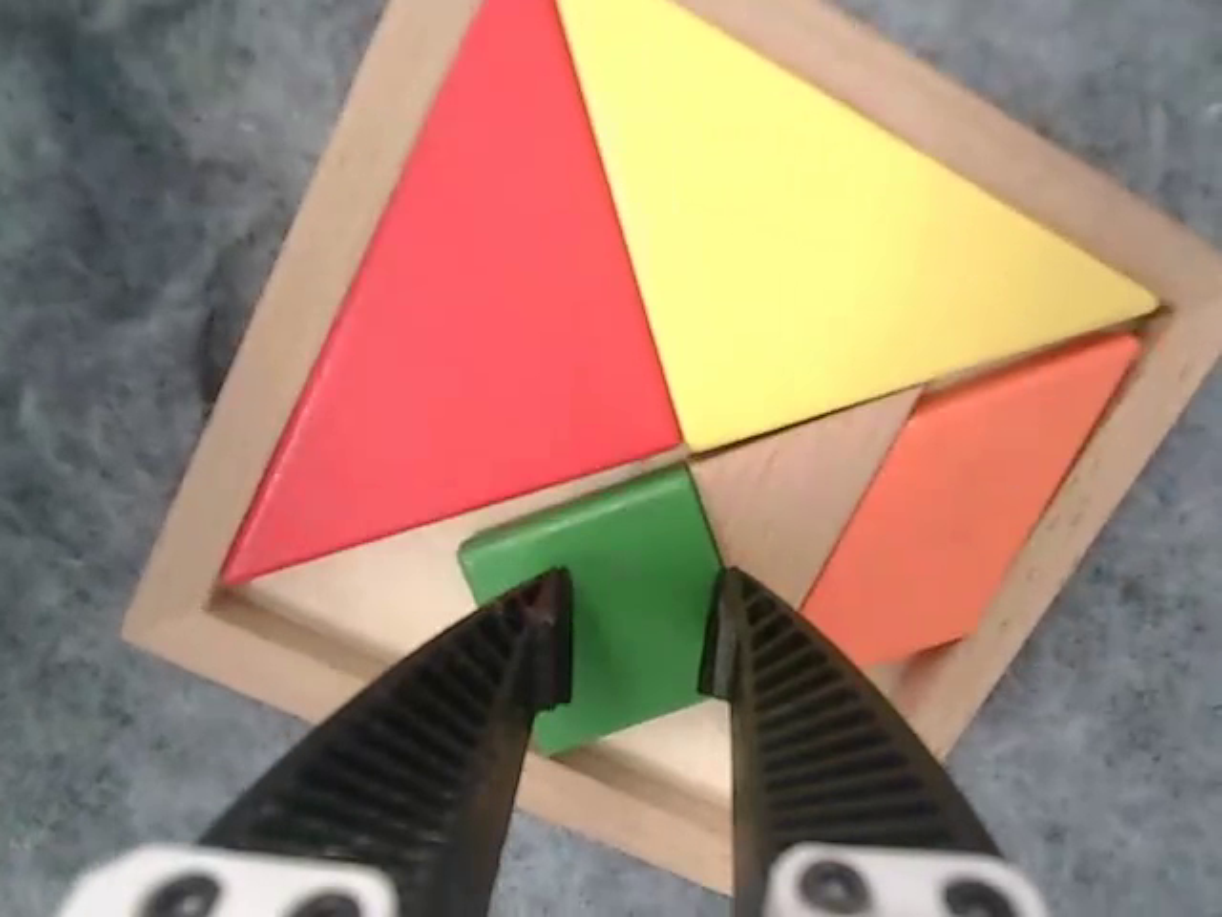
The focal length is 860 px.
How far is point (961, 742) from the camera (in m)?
0.15
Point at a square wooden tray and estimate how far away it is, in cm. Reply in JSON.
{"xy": [235, 639], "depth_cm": 12.9}
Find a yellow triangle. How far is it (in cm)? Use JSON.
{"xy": [825, 268], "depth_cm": 11.9}
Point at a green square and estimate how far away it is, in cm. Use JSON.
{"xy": [634, 543], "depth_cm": 12.5}
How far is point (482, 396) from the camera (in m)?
0.12
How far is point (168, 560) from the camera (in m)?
0.13
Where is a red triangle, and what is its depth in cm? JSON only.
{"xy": [485, 373], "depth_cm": 12.0}
